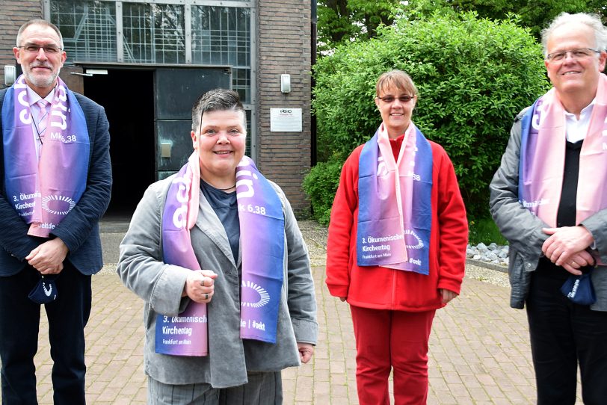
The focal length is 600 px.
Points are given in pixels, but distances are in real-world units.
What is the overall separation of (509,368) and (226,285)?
319 cm

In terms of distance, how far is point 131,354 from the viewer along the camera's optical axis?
5.04 metres

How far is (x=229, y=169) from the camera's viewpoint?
248cm

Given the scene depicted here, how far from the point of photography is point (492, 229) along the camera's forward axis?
34.5ft

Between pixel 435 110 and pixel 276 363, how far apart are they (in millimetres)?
7043

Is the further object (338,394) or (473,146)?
(473,146)

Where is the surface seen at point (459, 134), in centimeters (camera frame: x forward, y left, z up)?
(884, -230, 100)

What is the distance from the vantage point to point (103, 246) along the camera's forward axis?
32.4ft

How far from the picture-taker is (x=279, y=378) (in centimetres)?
259

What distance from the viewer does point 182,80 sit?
37.6 feet

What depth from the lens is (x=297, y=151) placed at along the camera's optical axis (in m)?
12.3

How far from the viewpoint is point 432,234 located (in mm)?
3297

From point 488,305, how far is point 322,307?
1815 millimetres

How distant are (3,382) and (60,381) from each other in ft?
0.97

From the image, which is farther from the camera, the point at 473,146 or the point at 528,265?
the point at 473,146

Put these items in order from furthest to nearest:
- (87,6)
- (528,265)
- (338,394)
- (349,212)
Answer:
(87,6), (338,394), (349,212), (528,265)

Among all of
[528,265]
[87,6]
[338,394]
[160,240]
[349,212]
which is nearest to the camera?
[160,240]

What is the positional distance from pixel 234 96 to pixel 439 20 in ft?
25.9

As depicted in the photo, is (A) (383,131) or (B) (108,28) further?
(B) (108,28)

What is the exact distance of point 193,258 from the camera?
233 centimetres

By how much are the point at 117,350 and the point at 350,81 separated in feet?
20.4

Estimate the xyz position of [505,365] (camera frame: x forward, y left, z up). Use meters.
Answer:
(4.78, -1.62, -1.31)

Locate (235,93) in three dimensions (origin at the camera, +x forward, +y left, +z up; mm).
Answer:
(2543, 291, 462)
